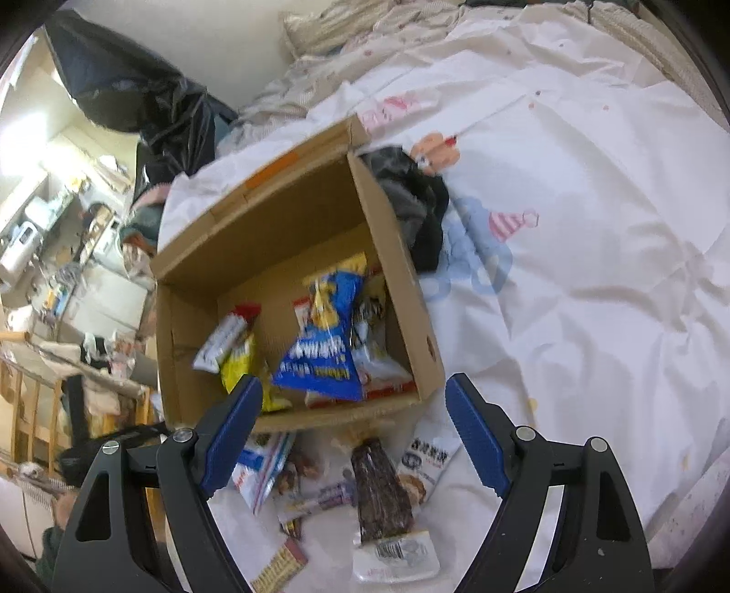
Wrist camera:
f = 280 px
* **camera-nearest of the surface at (126, 350) and the surface at (179, 229):** surface at (179, 229)
* **which farther the surface at (428, 490) or the surface at (216, 422):** surface at (428, 490)
* **depth at the surface at (487, 126) (inches):** 11.1
* **the surface at (278, 444)-the surface at (174, 224) closer to camera:** surface at (278, 444)
* **distance between the surface at (126, 350) and the surface at (174, 224) (inches):** 75.6
* **the surface at (487, 126) to the surface at (216, 422) dist (inches):** 15.9
